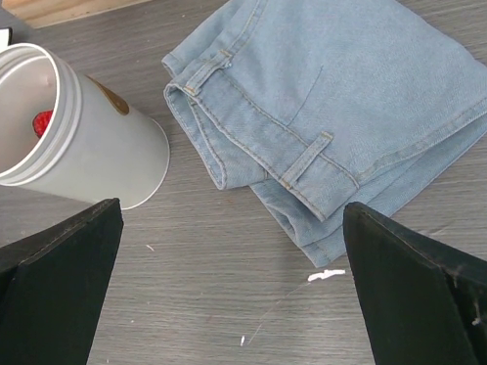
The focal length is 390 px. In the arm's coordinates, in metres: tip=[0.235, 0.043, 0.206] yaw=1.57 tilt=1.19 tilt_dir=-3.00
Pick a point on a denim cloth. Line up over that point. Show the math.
Denim cloth: pixel (316, 95)
Spot straight below the gripper: (302, 244)
Error right in the image ≈ 0.017 m
Error up in the image ≈ 0.131 m
Image right, in the arm's axes = (cos(yaw), sin(yaw)) = (cos(1.57), sin(1.57)) = (0.001, 1.000)
Image up, in the arm's axes = (-sin(yaw), cos(yaw)) = (-1.000, 0.001)
Move = error right · image right + error up · image up = 0.017 · (0.001, 1.000) + 0.131 · (-1.000, 0.001) = (-0.131, 0.017) m
New position = tip + move = (0.235, 0.043) + (-0.131, 0.017) = (0.104, 0.060) m
Length of the move = √((-0.131)² + 0.017²) = 0.132 m
Lined up to begin with (within 0.02 m)? 0.132 ≥ 0.02, so no
